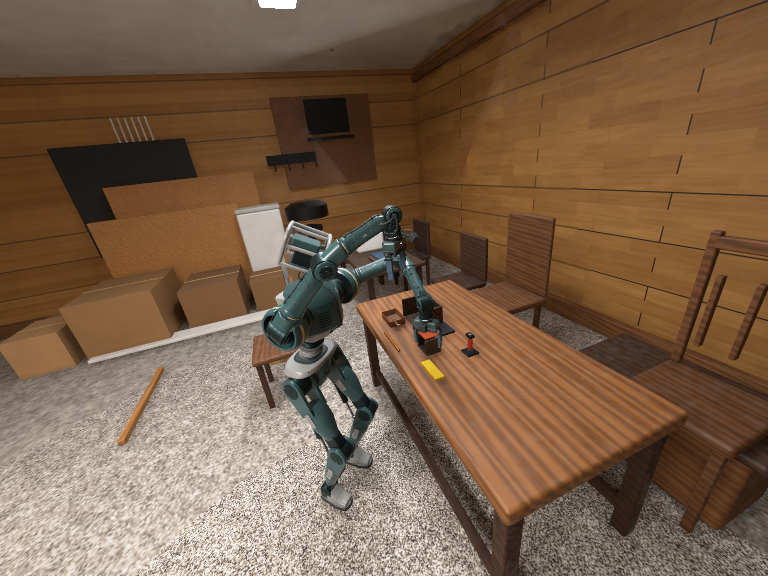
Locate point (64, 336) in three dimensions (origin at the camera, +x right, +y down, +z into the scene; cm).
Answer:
(-358.7, 54.5, 332.0)

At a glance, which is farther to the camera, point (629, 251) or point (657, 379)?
point (629, 251)

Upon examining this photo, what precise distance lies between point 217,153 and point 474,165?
12.854ft

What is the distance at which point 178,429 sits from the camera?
2333 mm

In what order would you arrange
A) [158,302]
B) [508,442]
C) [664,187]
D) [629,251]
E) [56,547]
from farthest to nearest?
[158,302]
[629,251]
[664,187]
[56,547]
[508,442]

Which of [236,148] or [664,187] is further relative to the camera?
[236,148]

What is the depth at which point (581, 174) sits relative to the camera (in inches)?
112.43

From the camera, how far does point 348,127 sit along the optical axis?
5024 mm

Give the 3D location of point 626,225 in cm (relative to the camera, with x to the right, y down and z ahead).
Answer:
(212.7, -54.8, 259.4)

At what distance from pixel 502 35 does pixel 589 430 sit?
160.08 inches

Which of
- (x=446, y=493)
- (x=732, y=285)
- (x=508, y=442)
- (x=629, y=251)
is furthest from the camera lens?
(x=629, y=251)

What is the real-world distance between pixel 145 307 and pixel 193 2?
10.027 feet

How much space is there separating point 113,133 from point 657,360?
6380 millimetres

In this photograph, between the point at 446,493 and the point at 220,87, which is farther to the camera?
the point at 220,87

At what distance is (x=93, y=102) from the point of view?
3.934m

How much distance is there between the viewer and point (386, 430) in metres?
2.107

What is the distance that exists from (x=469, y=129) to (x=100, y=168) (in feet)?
16.939

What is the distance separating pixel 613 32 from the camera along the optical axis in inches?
92.67

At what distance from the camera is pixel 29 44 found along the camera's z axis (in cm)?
291.7

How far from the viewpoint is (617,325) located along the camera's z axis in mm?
2673

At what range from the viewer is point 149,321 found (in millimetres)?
3506

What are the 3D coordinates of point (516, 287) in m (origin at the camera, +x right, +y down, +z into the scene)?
(1.242, -0.005, 2.773)

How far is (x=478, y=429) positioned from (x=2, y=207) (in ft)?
20.856
